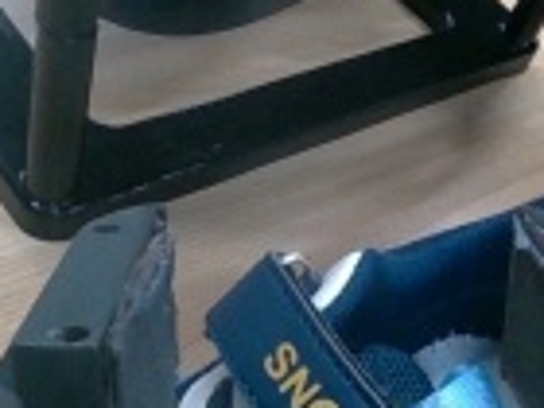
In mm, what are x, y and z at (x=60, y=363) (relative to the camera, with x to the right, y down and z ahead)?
(-20, 15, 77)

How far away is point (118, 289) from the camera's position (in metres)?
0.088

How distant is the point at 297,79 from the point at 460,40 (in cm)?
9.4

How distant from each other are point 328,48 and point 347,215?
0.323 feet

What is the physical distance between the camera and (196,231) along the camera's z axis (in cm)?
29.0

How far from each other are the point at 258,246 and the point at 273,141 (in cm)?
4.4

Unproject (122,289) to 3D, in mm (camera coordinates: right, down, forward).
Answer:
(-16, 9, 89)

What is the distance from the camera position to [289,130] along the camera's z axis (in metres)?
0.321

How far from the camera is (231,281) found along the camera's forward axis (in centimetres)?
28.0

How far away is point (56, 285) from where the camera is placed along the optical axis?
0.090m

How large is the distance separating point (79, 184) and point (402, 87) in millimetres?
150

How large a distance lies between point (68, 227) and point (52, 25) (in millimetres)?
73

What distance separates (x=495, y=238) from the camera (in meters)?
0.198

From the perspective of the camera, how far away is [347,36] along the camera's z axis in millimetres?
390

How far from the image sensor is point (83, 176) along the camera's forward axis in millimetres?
275

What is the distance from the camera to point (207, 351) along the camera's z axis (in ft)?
0.846

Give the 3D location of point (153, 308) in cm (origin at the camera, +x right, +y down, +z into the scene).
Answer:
(-1.4, 1.2, 9.8)

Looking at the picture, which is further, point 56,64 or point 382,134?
point 382,134
